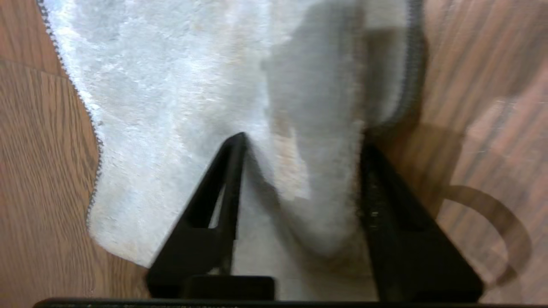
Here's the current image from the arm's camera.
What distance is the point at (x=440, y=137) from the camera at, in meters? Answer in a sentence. The camera is separated from the point at (x=440, y=137) by 0.119 meters.
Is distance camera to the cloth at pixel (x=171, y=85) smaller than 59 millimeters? no
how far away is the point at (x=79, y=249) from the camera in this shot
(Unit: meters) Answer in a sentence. The camera sees the point at (x=79, y=249) at a depth of 0.220 meters.
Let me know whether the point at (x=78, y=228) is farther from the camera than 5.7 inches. yes
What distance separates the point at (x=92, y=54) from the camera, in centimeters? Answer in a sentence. Seen from the camera, the point at (x=92, y=54) lies at a depth of 13.3 centimeters.
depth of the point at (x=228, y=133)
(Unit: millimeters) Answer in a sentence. The camera is separated from the point at (x=228, y=133) by 130 millimeters.
